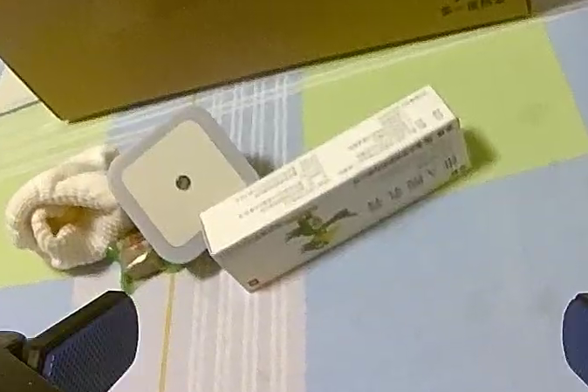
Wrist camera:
Turned upside down by a half turn, would the image show the white carton at pixel (403, 154) in its right half?
no
If a grasp were aimed at the exact centre of this view, on which side of the gripper would the white carton at pixel (403, 154) be, right or left?
right
